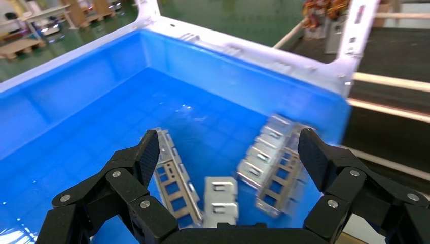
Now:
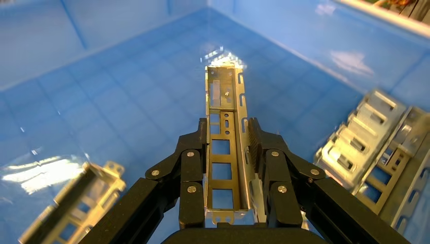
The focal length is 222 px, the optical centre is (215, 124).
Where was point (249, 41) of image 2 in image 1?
[184, 91]
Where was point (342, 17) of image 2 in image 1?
[239, 70]
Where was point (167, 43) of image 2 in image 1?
[119, 104]
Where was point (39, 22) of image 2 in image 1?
[10, 110]
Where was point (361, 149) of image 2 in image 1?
[265, 159]
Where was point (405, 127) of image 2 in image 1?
[293, 137]
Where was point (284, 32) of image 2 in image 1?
[208, 81]
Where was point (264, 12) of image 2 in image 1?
[191, 69]
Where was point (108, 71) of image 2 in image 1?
[73, 136]
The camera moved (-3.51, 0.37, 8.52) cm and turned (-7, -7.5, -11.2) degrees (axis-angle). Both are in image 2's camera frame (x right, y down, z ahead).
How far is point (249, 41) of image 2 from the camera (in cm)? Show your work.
Same point in image 1: (184, 91)
Lens distortion: small
With the camera's turn undone = (184, 91) rotated by (7, 7.5, 11.2) degrees = (222, 60)
Disparity in x = 222 - 249 = -27 px
Pixels from centre = 222 - 215 = 7 px
Depth = (focal length · move right - pixels from centre · move ahead) / disparity = (222 · (-3.51) - 7 · 8.52) / (-27) = (-779.22 - 59.64) / (-27) = -838.86 / (-27) = 31.1 cm
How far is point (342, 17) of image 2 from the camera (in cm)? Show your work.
Same point in image 1: (239, 70)
Lens distortion: small
With the camera's turn undone = (239, 70) rotated by (7, 7.5, 11.2) degrees = (284, 48)
Disparity in x = 284 - 342 = -58 px
Pixels from centre = 284 - 215 = 69 px
Depth = (focal length · move right - pixels from centre · move ahead) / disparity = (222 · (-3.51) - 69 · 8.52) / (-58) = (-779.22 - 587.88) / (-58) = -1367.1 / (-58) = 23.6 cm
